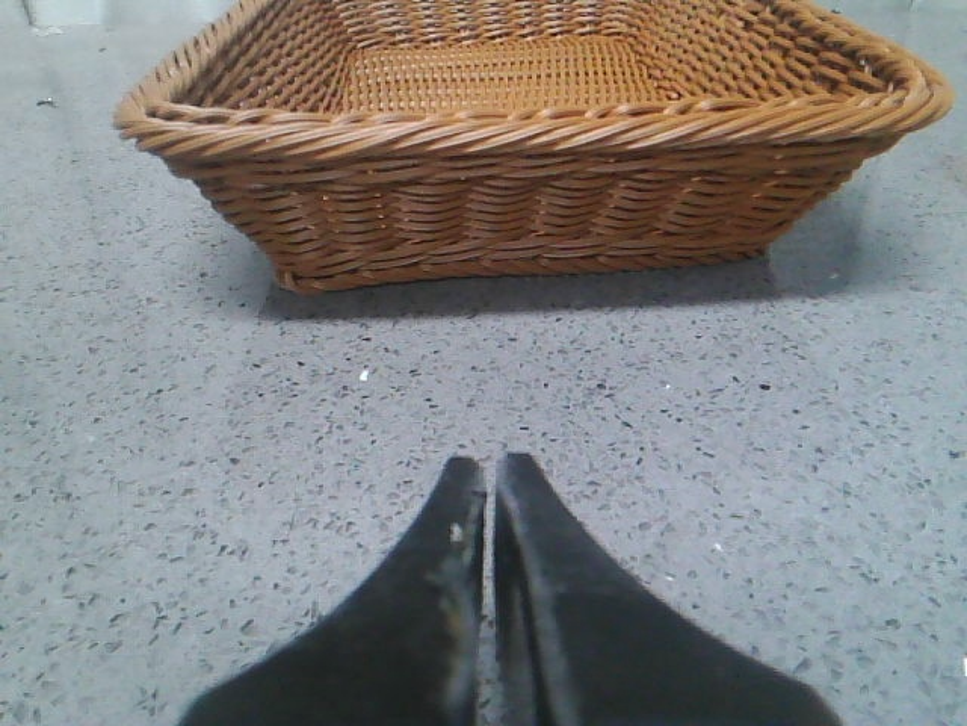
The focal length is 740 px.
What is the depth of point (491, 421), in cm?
20.1
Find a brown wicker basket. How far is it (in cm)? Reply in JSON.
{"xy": [529, 167], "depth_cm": 20.8}
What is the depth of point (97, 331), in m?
0.242
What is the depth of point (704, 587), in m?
0.157
